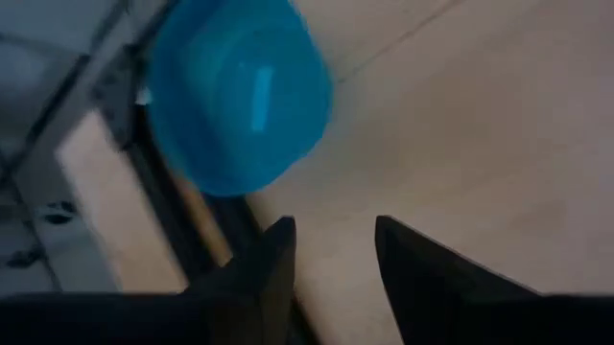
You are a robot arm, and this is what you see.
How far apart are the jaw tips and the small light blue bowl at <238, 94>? 14.3 centimeters
